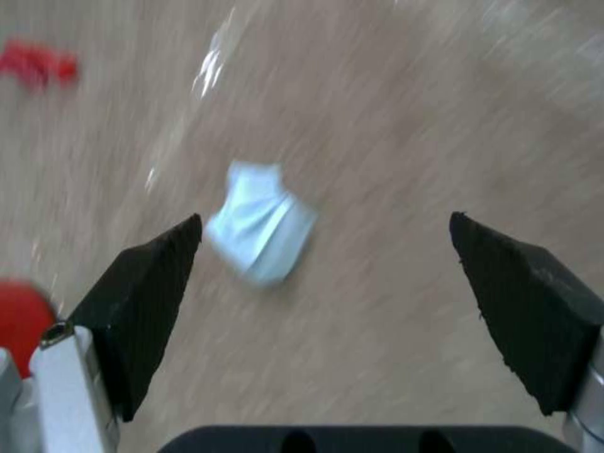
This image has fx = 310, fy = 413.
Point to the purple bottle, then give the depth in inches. no purple bottle visible
Depth-wise, which is further back, the spot at pixel (412, 25) or the spot at pixel (584, 114)? spot at pixel (412, 25)
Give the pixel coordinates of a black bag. not in frame
